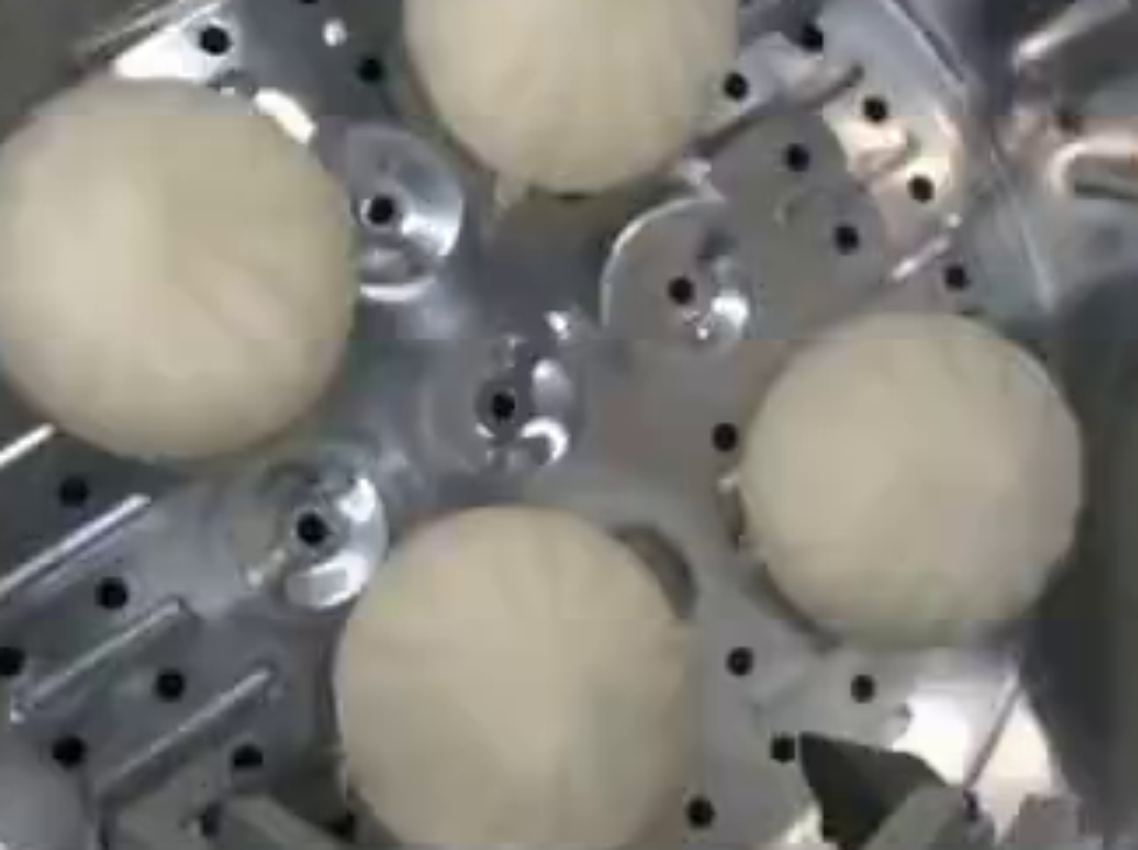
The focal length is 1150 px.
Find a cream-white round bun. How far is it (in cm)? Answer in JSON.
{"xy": [159, 271], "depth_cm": 20.0}
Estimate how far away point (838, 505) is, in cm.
24.1
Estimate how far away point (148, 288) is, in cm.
20.0
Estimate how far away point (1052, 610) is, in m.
0.26
